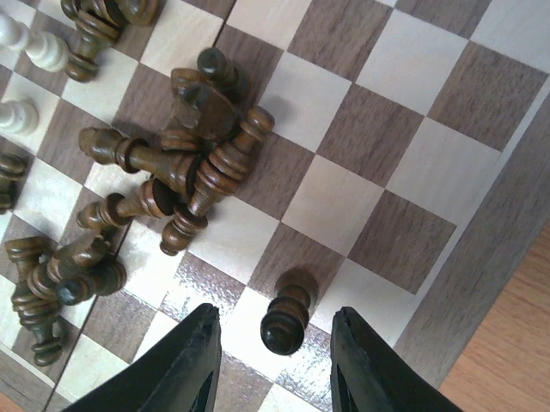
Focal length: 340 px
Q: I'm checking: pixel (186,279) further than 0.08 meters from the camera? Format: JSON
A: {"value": true}
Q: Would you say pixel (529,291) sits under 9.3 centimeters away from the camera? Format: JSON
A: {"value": false}
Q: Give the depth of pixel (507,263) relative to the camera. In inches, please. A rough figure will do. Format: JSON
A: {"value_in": 5}
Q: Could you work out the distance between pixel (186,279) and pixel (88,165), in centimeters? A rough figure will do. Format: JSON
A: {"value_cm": 7}
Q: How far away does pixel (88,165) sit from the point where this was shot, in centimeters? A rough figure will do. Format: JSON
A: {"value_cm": 15}
